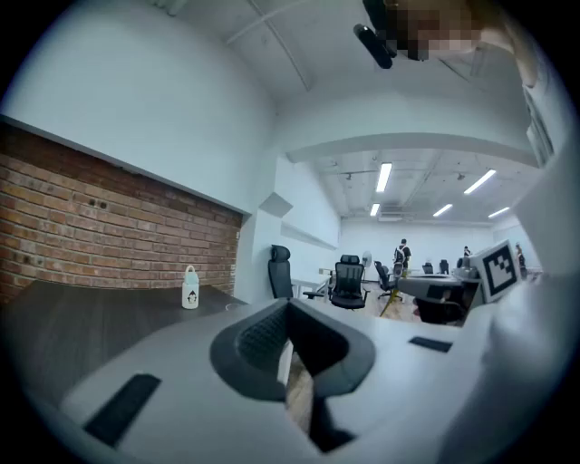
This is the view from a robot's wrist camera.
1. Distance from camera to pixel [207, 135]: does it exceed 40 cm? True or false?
true
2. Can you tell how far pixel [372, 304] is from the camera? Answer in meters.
2.634 m
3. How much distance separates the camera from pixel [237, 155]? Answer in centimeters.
104.2 cm
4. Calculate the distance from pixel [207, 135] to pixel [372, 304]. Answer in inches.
153.3 in
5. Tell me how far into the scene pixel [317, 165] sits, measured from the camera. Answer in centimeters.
287.4 cm
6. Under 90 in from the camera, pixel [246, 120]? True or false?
true
